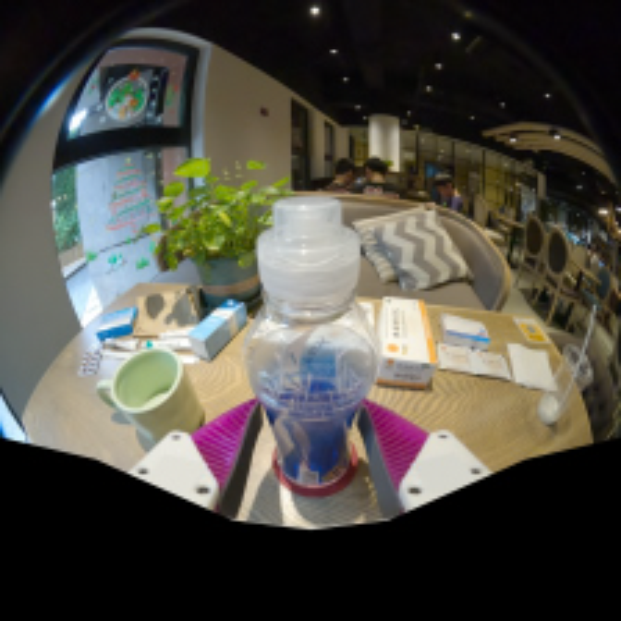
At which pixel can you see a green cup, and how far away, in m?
<148, 383>, 0.26 m
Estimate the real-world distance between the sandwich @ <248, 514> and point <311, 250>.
can't see any sandwich
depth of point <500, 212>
4.48 m
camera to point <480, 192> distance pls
4.57 m
